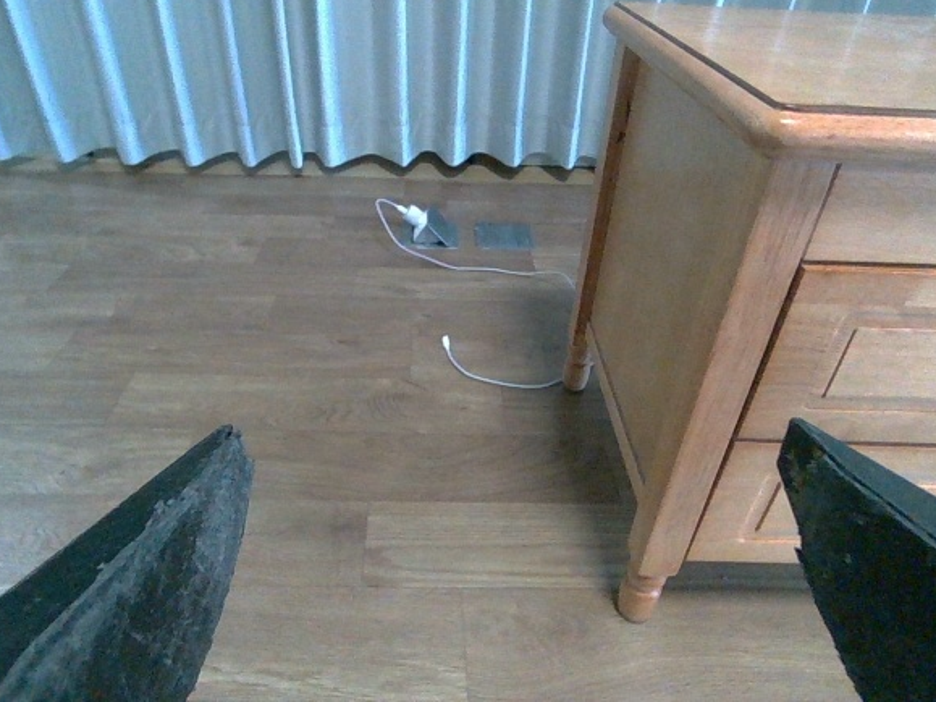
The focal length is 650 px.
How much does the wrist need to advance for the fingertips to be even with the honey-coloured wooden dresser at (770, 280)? 28.1 centimetres
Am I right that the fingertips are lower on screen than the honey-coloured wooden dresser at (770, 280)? Yes
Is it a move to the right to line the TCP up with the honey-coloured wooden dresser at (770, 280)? Yes
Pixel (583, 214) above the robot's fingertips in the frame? Yes
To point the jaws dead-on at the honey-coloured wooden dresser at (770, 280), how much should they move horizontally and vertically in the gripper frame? Right by 19.4 centimetres; down by 11.0 centimetres
